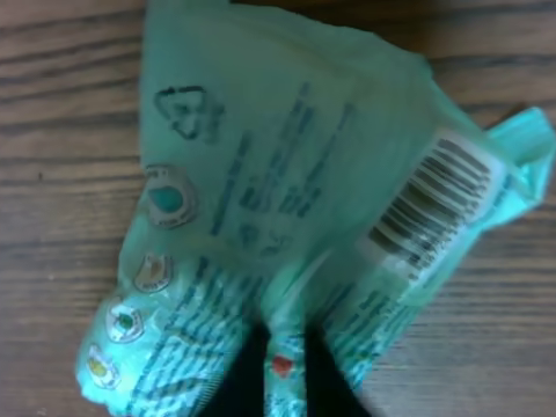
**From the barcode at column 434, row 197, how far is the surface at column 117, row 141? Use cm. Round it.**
About 8 centimetres.

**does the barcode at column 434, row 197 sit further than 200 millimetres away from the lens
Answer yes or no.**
No.

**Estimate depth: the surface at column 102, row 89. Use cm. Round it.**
Roughly 9 centimetres.

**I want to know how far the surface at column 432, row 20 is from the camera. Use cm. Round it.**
Around 7 centimetres.

